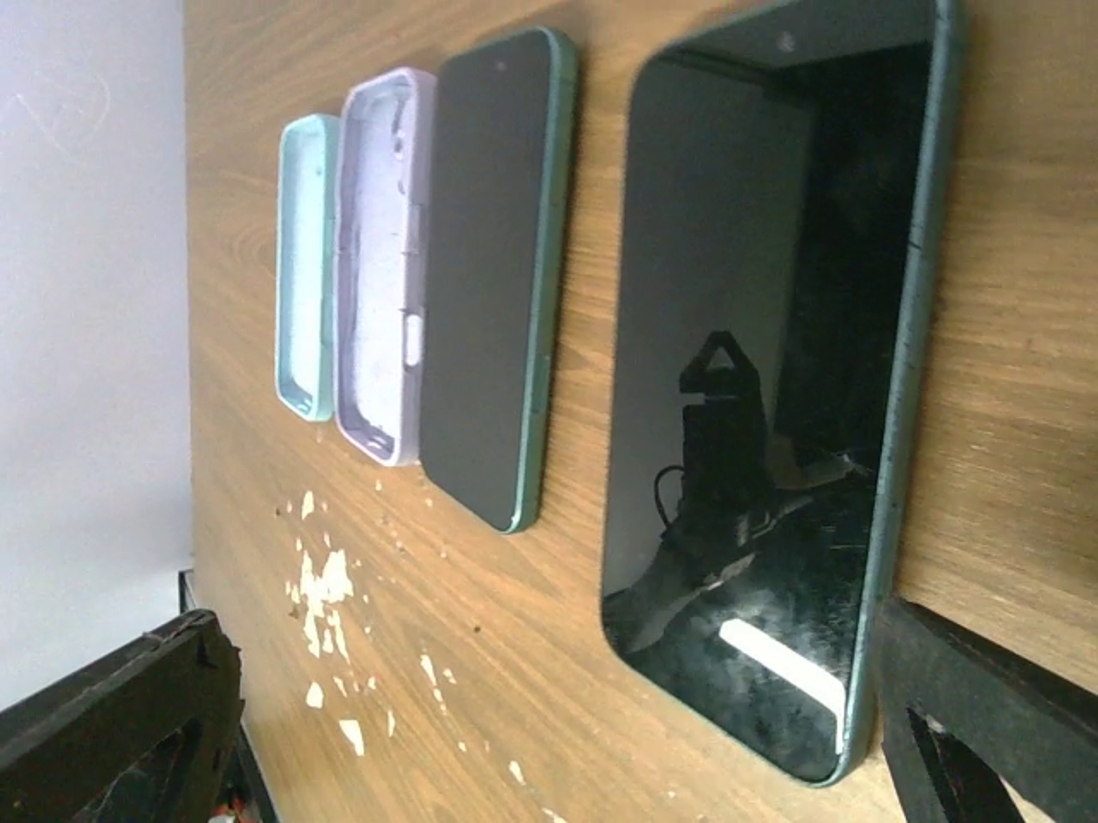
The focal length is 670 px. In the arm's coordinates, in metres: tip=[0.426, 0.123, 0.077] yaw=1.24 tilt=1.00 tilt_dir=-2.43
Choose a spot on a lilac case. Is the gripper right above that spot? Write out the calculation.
Lilac case: pixel (390, 110)
Where the gripper would land: (787, 579)
Error right in the image ≈ -0.181 m
Error up in the image ≈ 0.152 m
Image right, in the arm's axes = (cos(yaw), sin(yaw)) = (cos(1.24), sin(1.24)) = (0.325, 0.946)
Image up, in the arm's axes = (-sin(yaw), cos(yaw)) = (-0.946, 0.325)
Move = error right · image right + error up · image up = -0.181 · (0.325, 0.946) + 0.152 · (-0.946, 0.325) = (-0.203, -0.122) m
New position = tip + move = (0.426, 0.123) + (-0.203, -0.122) = (0.223, 0.001) m
Length of the move = √((-0.203)² + (-0.122)²) = 0.237 m
Lined up (within 0.02 m)? 0.237 ≥ 0.02, so no
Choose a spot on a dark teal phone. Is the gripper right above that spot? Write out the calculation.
Dark teal phone: pixel (505, 93)
Where the gripper would land: (787, 579)
Error right in the image ≈ -0.088 m
Error up in the image ≈ 0.123 m
Image right, in the arm's axes = (cos(yaw), sin(yaw)) = (cos(1.24), sin(1.24)) = (0.325, 0.946)
Image up, in the arm's axes = (-sin(yaw), cos(yaw)) = (-0.946, 0.325)
Move = error right · image right + error up · image up = -0.088 · (0.325, 0.946) + 0.123 · (-0.946, 0.325) = (-0.145, -0.043) m
New position = tip + move = (0.426, 0.123) + (-0.145, -0.043) = (0.281, 0.080) m
Length of the move = √((-0.145)² + (-0.043)²) = 0.151 m
Lined up (within 0.02 m)? 0.151 ≥ 0.02, so no
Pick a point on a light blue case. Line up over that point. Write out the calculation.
Light blue case: pixel (306, 153)
Where the gripper would land: (787, 579)
Error right in the image ≈ -0.292 m
Error up in the image ≈ 0.168 m
Image right, in the arm's axes = (cos(yaw), sin(yaw)) = (cos(1.24), sin(1.24)) = (0.325, 0.946)
Image up, in the arm's axes = (-sin(yaw), cos(yaw)) = (-0.946, 0.325)
Move = error right · image right + error up · image up = -0.292 · (0.325, 0.946) + 0.168 · (-0.946, 0.325) = (-0.254, -0.222) m
New position = tip + move = (0.426, 0.123) + (-0.254, -0.222) = (0.172, -0.099) m
Length of the move = √((-0.254)² + (-0.222)²) = 0.337 m
Lined up to begin with (within 0.02 m)? 0.337 ≥ 0.02, so no
